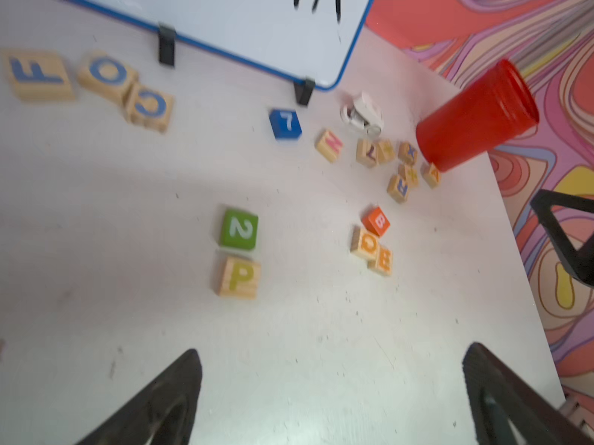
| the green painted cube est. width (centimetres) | 2.9 |
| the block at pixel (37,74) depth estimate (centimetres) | 17.8 |
